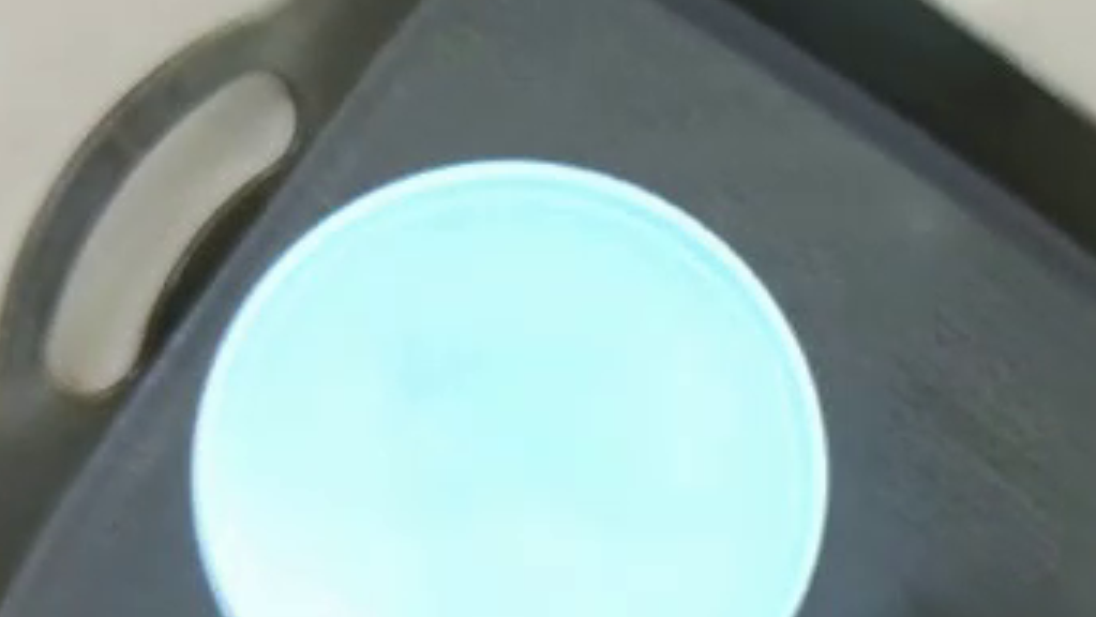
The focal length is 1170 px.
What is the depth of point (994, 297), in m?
0.273
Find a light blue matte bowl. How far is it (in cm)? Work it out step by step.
Pixel: (509, 451)
Edge pixels: (194, 475), (824, 475)
Size in the image = 824 - 194 = 630 px
Actual size: about 11.3 cm
Distance from the camera = focal length * actual size / size in the image = 1170 * 11.3 / 630 = 21.0 cm
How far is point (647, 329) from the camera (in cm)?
21.2
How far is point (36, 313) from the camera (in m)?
0.224
